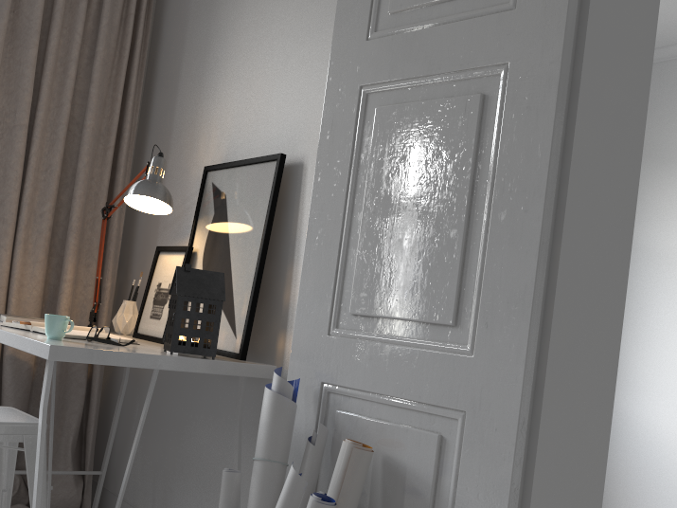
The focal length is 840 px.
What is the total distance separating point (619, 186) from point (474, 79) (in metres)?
0.38

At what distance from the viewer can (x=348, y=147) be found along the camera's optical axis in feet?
6.70

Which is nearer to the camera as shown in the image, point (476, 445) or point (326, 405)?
point (476, 445)

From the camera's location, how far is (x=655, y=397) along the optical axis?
15.7ft

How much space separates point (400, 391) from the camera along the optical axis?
1815 mm

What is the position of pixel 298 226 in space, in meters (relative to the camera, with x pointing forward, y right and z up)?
(2.43, -0.12, 0.08)

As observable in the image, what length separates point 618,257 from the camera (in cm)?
177

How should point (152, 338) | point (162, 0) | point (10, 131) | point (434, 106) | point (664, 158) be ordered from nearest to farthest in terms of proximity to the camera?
point (434, 106)
point (152, 338)
point (10, 131)
point (162, 0)
point (664, 158)

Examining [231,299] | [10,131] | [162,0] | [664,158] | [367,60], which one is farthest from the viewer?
[664,158]

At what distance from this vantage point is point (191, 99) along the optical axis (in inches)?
124

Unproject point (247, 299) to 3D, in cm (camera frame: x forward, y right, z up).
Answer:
(245, -27, -13)

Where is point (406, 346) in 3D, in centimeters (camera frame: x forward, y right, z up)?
(183, 15, -20)

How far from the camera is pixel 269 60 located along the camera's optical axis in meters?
2.72

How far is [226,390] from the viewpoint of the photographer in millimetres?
2616

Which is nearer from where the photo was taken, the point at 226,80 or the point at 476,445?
the point at 476,445

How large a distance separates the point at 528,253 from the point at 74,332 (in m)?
1.41

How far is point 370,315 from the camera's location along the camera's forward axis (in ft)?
6.26

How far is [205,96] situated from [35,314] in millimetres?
1045

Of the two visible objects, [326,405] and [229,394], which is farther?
[229,394]

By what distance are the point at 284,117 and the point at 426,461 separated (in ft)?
4.10

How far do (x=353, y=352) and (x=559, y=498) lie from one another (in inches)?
21.5

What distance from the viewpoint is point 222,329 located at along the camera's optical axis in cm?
253

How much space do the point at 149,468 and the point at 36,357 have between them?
26.0 inches
